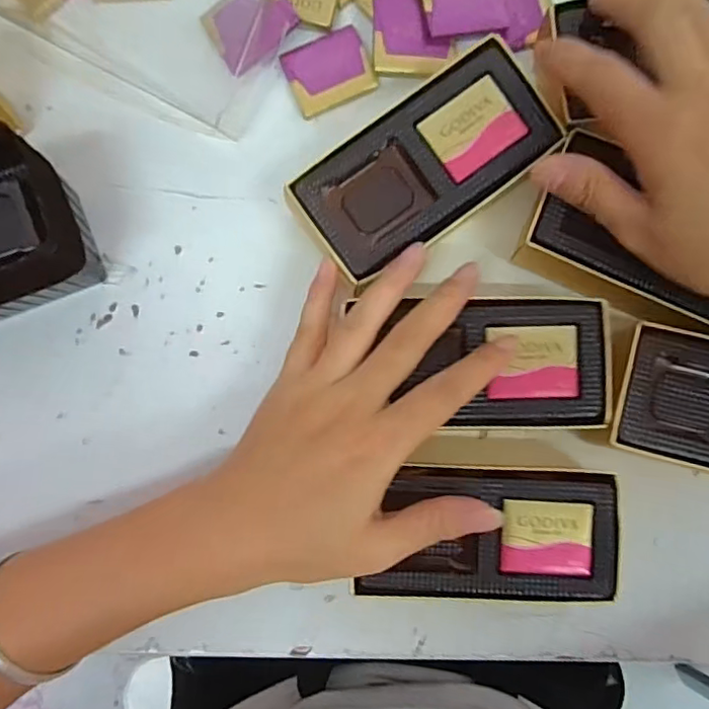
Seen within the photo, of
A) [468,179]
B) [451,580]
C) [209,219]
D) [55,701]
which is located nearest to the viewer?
[451,580]

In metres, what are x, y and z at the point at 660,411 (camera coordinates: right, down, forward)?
(0.137, 0.028, 0.261)

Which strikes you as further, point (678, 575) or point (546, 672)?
point (546, 672)

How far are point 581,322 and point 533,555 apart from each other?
0.103 metres

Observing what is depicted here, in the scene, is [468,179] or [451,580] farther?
[468,179]

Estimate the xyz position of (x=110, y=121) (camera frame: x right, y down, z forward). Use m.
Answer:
(-0.121, -0.113, 0.312)

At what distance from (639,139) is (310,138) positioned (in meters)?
0.149

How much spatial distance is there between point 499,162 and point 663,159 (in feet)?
0.218

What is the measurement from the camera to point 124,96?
314mm

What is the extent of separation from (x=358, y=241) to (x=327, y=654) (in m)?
0.196

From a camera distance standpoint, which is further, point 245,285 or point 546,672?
point 546,672

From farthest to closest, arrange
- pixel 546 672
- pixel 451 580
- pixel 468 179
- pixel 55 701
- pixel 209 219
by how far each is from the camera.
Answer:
pixel 55 701, pixel 546 672, pixel 209 219, pixel 468 179, pixel 451 580

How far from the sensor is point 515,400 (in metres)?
0.256

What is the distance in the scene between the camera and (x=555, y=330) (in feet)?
0.848

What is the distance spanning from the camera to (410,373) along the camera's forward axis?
0.788 feet

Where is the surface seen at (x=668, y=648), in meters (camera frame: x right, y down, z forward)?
(0.153, 0.144, 0.269)

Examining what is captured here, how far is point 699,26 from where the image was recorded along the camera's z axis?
0.240 meters

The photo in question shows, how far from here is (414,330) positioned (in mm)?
244

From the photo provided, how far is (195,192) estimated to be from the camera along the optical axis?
0.302 meters

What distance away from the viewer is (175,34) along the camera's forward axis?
31.1 cm

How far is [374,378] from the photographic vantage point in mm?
237

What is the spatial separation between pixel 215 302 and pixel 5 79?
0.491ft

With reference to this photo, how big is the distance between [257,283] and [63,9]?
164mm
